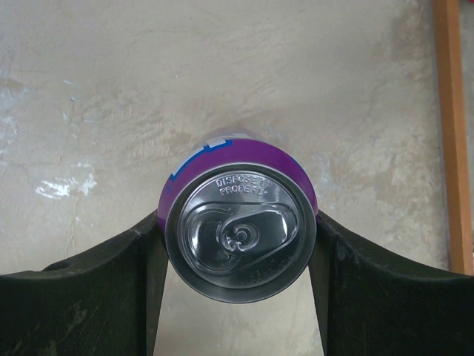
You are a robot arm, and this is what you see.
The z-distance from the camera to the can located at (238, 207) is 4.2 inches.
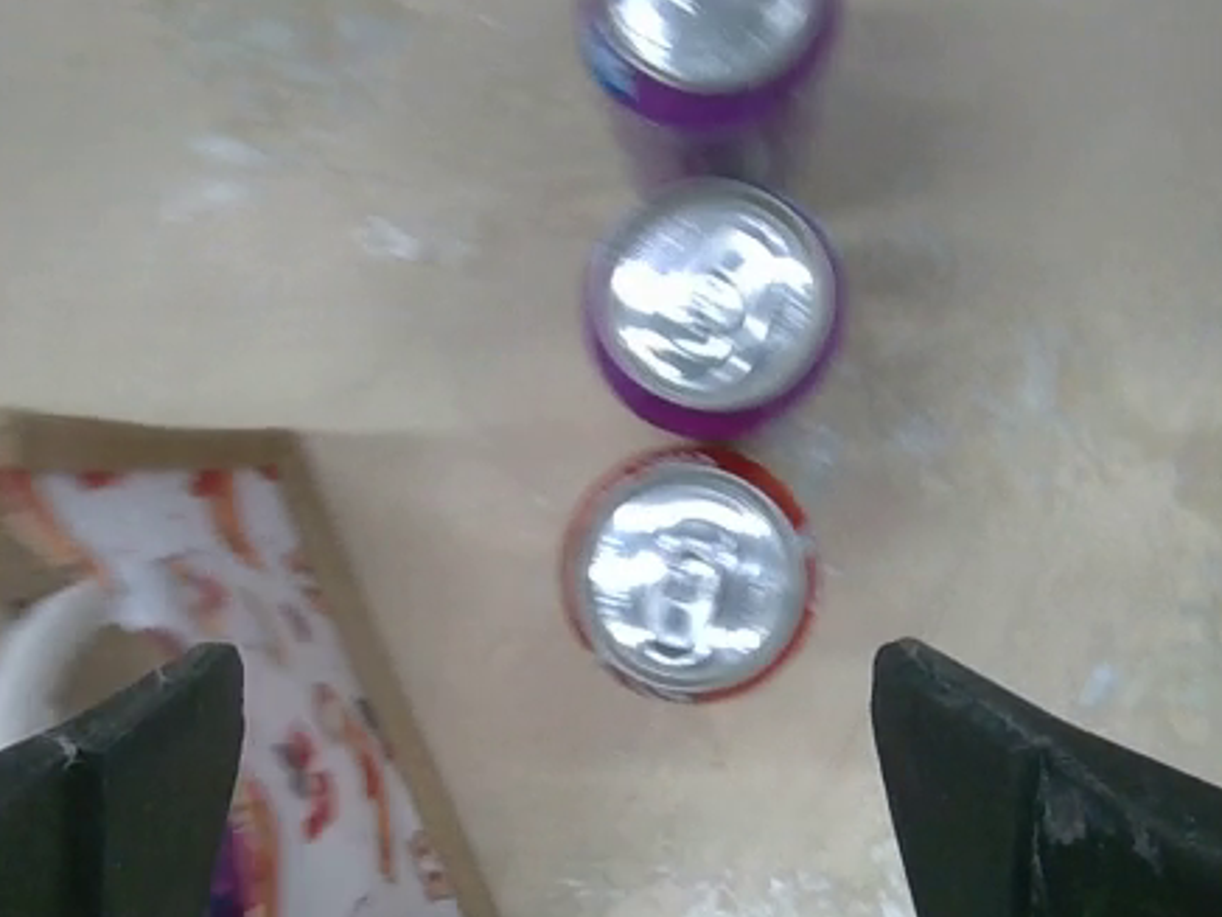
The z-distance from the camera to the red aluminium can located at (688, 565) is 10.3 inches.
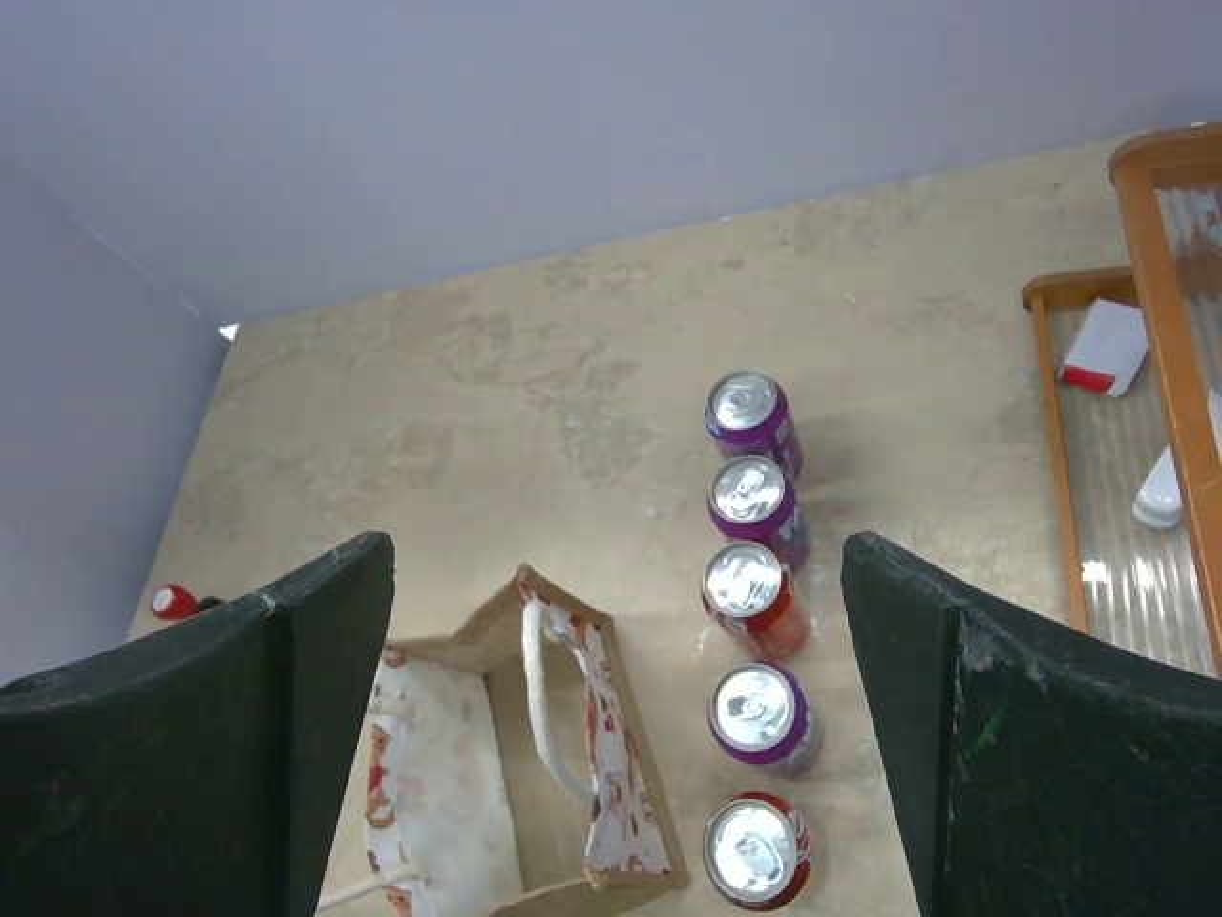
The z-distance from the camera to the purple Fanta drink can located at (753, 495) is 21.1 inches.
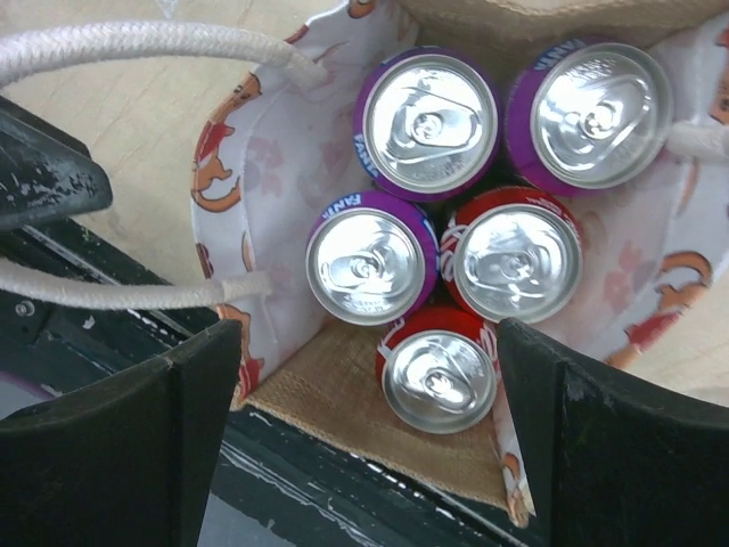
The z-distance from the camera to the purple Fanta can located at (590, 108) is 6.8 inches.
